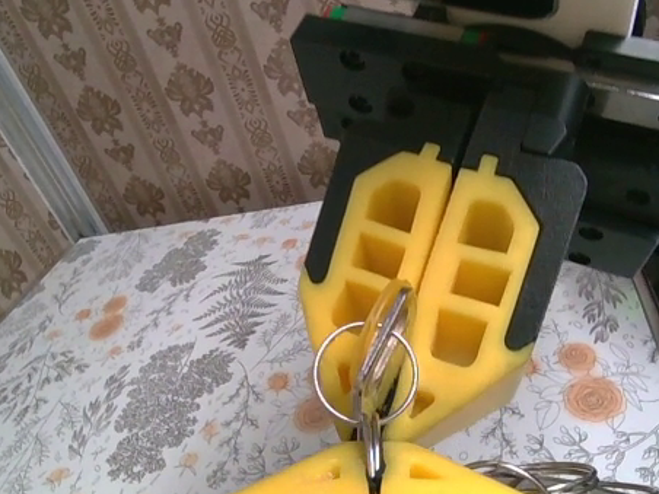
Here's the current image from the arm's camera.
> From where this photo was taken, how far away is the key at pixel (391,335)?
11 centimeters
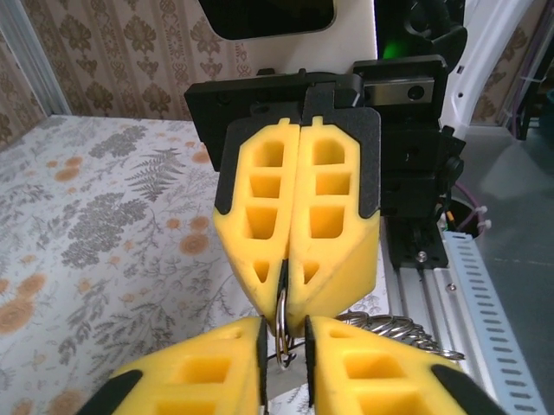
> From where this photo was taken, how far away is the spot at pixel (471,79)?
36 centimeters
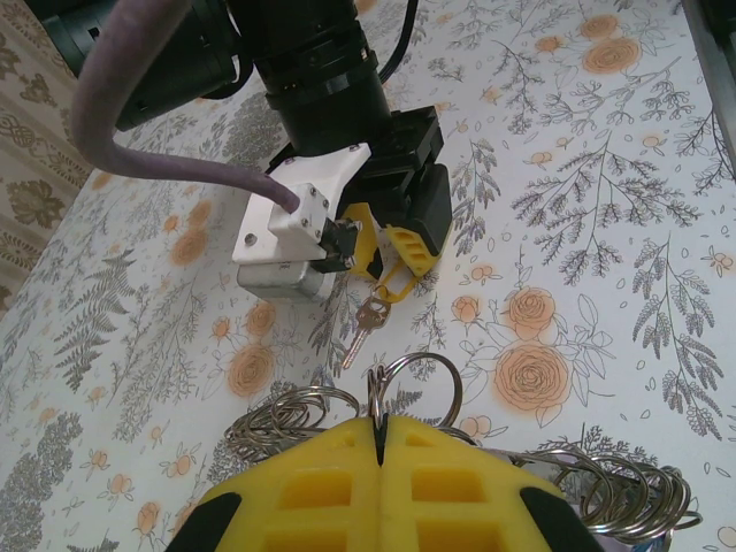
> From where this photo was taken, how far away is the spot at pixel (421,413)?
26 centimeters
